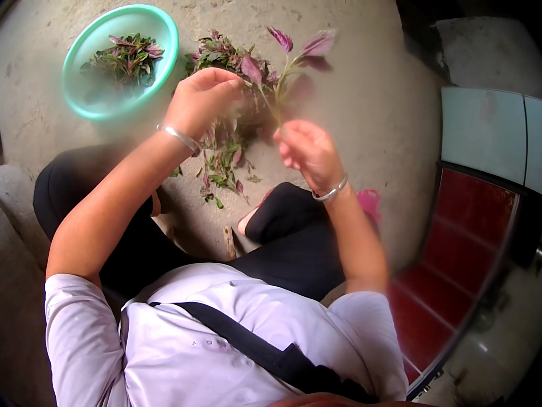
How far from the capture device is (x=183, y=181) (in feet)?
1.98

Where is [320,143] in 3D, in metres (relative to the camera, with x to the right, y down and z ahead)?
(0.066, -0.079, 0.262)

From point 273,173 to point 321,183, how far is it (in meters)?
0.46

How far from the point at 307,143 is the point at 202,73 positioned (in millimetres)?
157

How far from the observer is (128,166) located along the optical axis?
0.17m

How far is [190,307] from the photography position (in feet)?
0.63

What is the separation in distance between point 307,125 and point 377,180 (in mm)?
845

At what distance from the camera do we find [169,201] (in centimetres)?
60.6

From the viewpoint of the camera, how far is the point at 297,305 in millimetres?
222

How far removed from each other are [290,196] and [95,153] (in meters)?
0.66

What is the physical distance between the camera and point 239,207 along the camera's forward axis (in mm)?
706

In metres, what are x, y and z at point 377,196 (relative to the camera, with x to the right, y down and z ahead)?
(0.534, -0.032, 0.949)

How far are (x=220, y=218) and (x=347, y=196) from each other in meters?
0.50

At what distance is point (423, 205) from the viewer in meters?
1.19

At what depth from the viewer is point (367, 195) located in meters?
0.89

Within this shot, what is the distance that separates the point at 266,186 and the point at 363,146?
19.54 inches

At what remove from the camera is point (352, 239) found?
309mm

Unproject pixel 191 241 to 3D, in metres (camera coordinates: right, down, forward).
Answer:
(-0.275, 0.133, 0.680)
